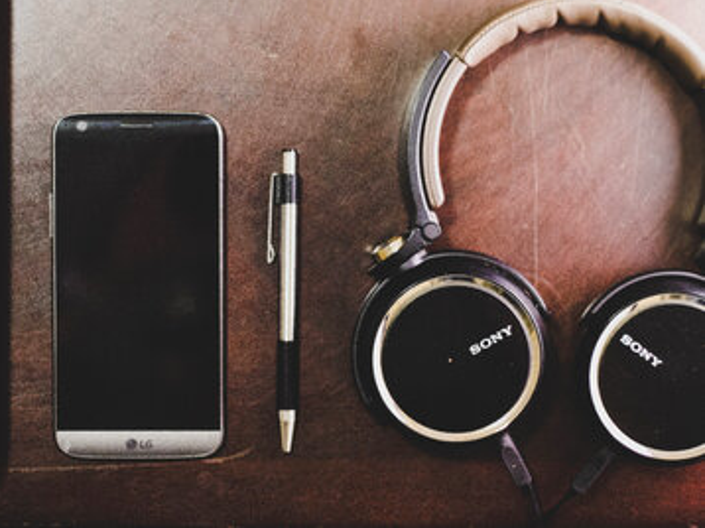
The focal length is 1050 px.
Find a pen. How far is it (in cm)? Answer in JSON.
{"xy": [288, 290], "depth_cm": 45.8}
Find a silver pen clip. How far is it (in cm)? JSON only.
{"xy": [270, 221], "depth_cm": 46.2}
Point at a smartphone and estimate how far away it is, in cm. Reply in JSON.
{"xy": [138, 286], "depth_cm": 45.9}
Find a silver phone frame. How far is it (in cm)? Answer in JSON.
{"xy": [144, 436], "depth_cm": 45.9}
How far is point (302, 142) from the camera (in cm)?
46.4
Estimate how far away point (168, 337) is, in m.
0.46
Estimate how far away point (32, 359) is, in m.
0.46
